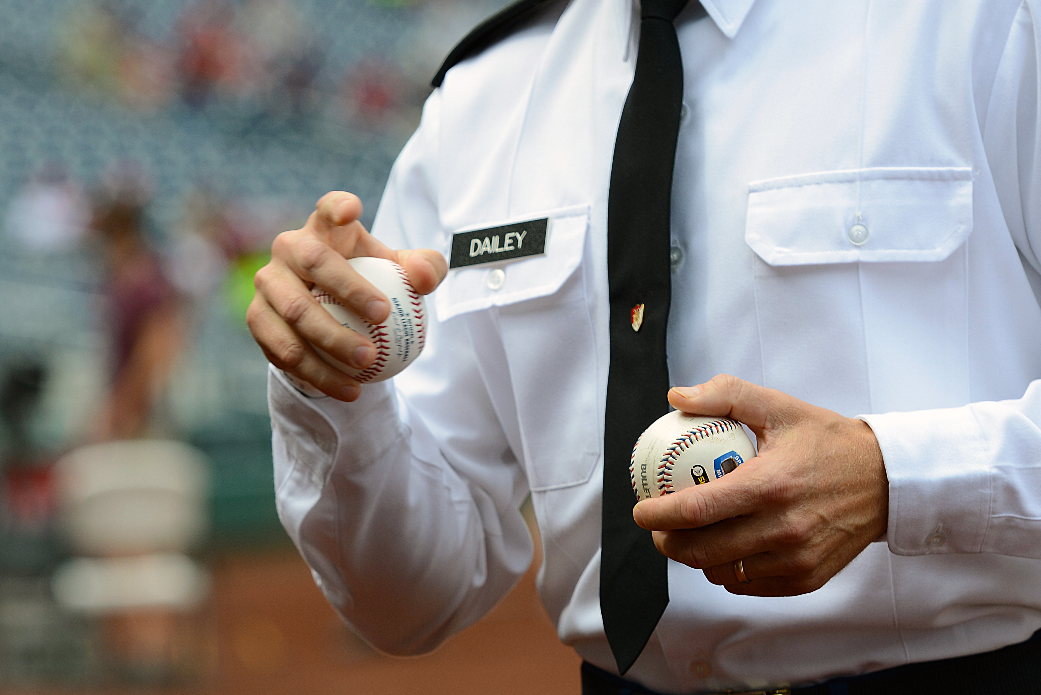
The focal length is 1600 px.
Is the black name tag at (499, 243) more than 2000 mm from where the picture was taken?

No

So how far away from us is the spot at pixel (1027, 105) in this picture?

90.8 cm

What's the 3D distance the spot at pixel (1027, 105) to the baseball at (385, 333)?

39.7 cm

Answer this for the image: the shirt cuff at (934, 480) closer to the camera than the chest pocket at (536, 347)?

Yes

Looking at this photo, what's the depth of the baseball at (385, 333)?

97.4 cm

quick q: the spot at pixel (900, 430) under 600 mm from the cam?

No

